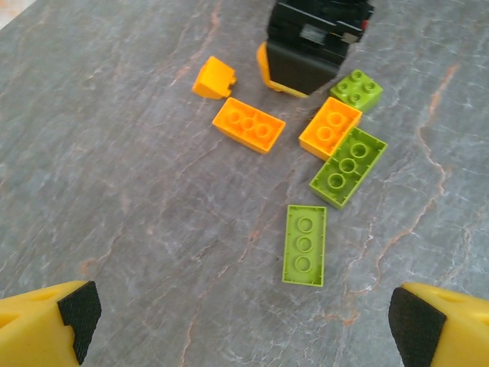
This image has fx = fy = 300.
**Question:** To move the larger green lego at column 349, row 165 farther from the middle of the picture, which way would it have to go, right or left?
(A) left
(B) right
**Answer:** B

**Question:** A stop to keep the small square green lego at column 357, row 89 from being shoved away by the gripper should go on which side of the small square green lego at column 357, row 89, right or left, in the camera's view?
(A) right
(B) left
**Answer:** A

**Question:** If a plan requires the small square green lego at column 357, row 89 to be right of the gripper in the camera view, is that requirement met?
(A) no
(B) yes
**Answer:** B

